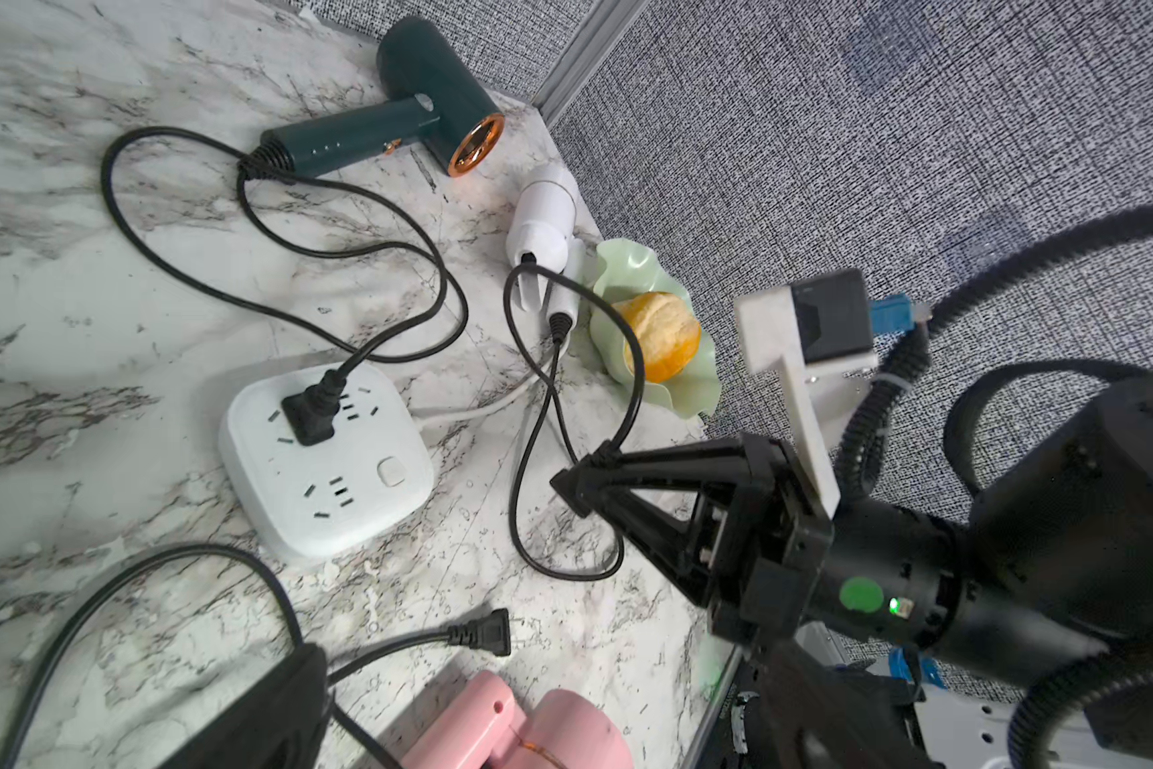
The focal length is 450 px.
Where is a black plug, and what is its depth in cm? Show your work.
Pixel: (482, 634)
Opposite edges: (447, 635), (509, 631)
Span in the image = √((509 − 447)² + (635 − 631)²) = 62 px
True span ≈ 3.9 cm
Distance = focal length × true span / span in the image = 450 × 3.9 / 62 = 28.3 cm
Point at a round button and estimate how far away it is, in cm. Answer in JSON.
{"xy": [388, 470], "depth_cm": 26.4}
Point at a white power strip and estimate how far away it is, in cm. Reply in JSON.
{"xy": [321, 495], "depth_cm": 23.5}
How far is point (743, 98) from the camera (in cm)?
56.4
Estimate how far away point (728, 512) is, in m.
0.189
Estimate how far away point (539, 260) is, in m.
0.415
